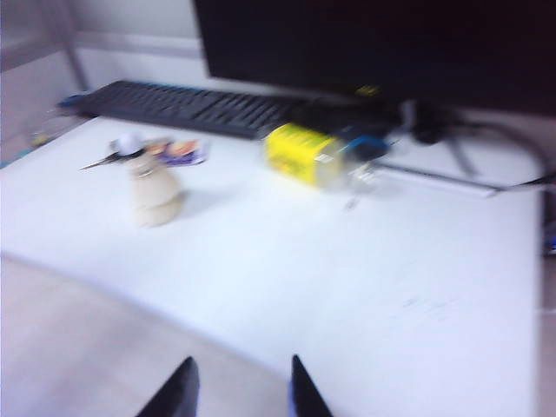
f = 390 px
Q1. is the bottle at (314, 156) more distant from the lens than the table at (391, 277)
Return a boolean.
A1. true

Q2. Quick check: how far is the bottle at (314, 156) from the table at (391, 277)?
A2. 171 mm

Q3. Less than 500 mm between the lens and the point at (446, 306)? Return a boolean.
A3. true

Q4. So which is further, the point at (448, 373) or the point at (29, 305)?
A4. the point at (29, 305)

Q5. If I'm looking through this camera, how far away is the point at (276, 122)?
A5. 612 mm

